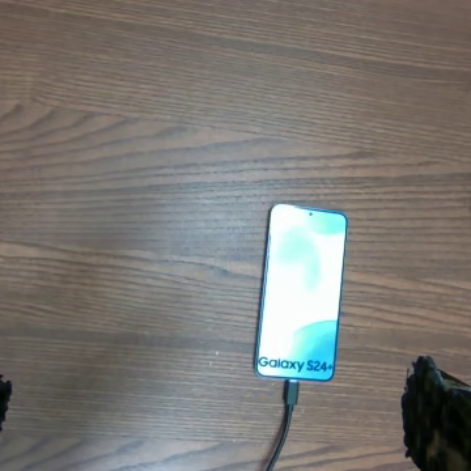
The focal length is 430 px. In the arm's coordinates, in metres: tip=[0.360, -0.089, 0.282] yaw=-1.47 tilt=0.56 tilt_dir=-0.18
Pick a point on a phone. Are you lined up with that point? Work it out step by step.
Phone: at (306, 229)
Spot straight below the gripper: (153, 300)
Offset right in the image ≈ 0.141 m
Offset up in the image ≈ 0.066 m
Image right, in the arm's axes = (cos(yaw), sin(yaw)) = (cos(-1.47), sin(-1.47)) = (0.101, -0.995)
Image up, in the arm's axes = (-sin(yaw), cos(yaw)) = (0.995, 0.101)
Move = offset right * image right + offset up * image up = 0.141 * (0.101, -0.995) + 0.066 * (0.995, 0.101) = (0.080, -0.134) m
Goal = tip + move = (0.360, -0.089) + (0.080, -0.134) = (0.440, -0.223) m
Distance to move = sqrt(0.080^2 + (-0.134)^2) = 0.156 m
Lined up (within 0.02 m)? 0.156 >= 0.02, so no
